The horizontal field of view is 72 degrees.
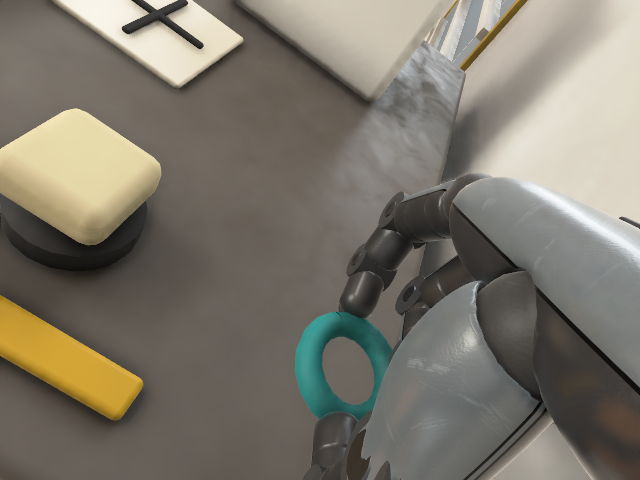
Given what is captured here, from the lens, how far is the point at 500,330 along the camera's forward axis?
0.080 m

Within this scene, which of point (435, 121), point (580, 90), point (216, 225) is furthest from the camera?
point (435, 121)

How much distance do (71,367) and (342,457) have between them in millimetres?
114

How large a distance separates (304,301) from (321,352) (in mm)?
93

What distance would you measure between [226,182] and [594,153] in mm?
229

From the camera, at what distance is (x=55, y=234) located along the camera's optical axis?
0.186 meters

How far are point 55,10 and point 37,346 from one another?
0.226m

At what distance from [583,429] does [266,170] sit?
0.257 metres

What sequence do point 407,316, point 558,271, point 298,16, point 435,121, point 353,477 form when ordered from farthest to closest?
point 435,121
point 298,16
point 407,316
point 353,477
point 558,271

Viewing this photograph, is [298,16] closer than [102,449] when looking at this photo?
No

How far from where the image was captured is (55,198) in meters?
0.170

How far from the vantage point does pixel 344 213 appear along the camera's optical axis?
312 millimetres

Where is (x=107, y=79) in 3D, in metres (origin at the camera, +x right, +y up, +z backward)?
(-0.130, 0.098, -0.272)

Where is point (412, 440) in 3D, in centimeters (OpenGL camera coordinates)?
(1.8, -4.0, -8.8)

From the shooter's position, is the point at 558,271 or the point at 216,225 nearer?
the point at 558,271

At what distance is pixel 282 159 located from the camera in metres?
0.311

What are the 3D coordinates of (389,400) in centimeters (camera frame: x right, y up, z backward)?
(1.5, -3.4, -9.4)

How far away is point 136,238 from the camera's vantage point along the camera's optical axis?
214 millimetres

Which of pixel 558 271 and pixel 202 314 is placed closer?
pixel 558 271

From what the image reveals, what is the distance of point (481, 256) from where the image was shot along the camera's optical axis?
0.330 feet

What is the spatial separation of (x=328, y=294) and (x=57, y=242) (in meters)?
0.143

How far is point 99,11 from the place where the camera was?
0.294 m

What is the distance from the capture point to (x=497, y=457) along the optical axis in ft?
0.275
